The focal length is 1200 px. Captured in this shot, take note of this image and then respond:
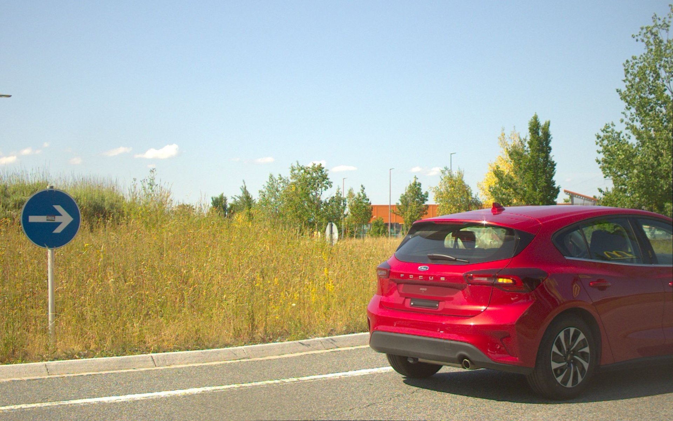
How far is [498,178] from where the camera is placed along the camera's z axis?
252ft

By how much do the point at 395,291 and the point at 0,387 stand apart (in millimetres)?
3357

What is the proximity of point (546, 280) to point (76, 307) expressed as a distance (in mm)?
6491

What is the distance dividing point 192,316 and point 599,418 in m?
5.18

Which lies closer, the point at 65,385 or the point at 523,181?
the point at 65,385

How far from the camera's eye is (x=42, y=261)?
14.3 metres

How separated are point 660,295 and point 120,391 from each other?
434 cm

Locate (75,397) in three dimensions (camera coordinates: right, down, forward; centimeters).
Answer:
(-201, 147, 931)

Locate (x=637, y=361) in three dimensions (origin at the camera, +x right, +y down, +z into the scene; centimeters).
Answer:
(236, 120, 934)

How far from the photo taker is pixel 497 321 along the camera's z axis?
845 cm

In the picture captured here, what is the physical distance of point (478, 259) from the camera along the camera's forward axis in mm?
8746

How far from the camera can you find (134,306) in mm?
13959

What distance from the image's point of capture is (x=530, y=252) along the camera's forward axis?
8.78 m

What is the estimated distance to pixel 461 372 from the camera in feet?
28.5

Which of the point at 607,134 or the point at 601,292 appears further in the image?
the point at 607,134

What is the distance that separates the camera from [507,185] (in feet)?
217

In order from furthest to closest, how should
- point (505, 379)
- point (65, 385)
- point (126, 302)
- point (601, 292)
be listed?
point (126, 302), point (65, 385), point (601, 292), point (505, 379)

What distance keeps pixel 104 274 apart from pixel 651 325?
26.5 ft

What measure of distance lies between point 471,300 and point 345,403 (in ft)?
4.18

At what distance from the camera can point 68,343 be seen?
1146 cm

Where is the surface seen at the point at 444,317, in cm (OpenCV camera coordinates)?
(79, 79, 866)

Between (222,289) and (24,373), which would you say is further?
(222,289)

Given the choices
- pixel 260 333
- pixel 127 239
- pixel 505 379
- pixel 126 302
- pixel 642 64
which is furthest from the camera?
pixel 642 64
